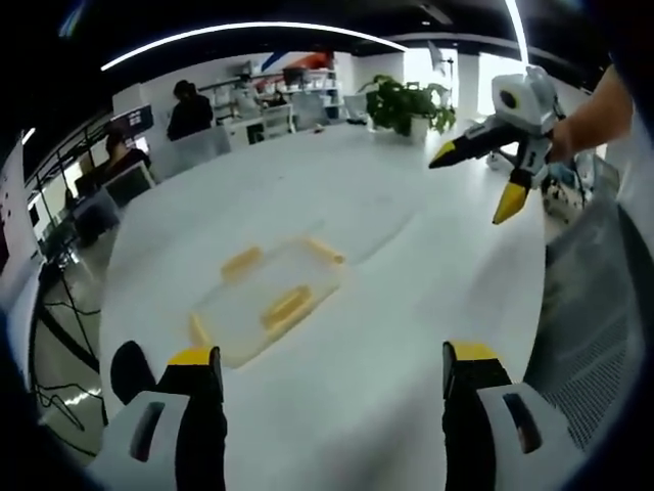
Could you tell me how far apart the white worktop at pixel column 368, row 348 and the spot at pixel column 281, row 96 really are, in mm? about 4922 millimetres
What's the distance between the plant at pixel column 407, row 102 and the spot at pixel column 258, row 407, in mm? about 873 millimetres
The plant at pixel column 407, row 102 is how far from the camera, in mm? about 620 millimetres
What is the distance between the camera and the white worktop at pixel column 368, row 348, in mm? about 185 millimetres
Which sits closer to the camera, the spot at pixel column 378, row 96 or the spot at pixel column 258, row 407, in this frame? the spot at pixel column 258, row 407
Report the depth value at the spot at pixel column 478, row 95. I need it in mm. about 3293 millimetres
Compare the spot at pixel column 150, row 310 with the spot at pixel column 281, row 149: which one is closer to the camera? the spot at pixel column 150, row 310
